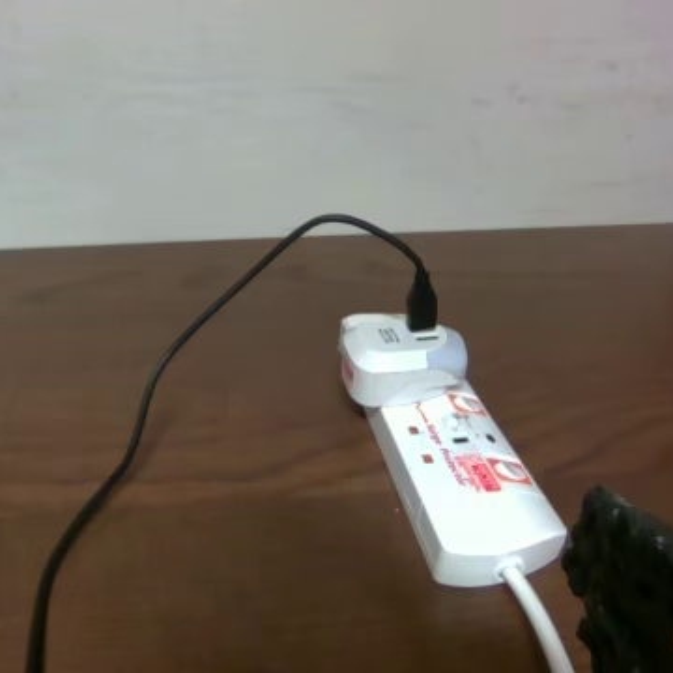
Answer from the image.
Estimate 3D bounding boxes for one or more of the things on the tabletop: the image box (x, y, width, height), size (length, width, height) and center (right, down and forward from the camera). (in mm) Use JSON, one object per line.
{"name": "white power strip", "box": [366, 381, 200, 206], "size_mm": [108, 64, 28], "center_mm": [61, 76, 325]}

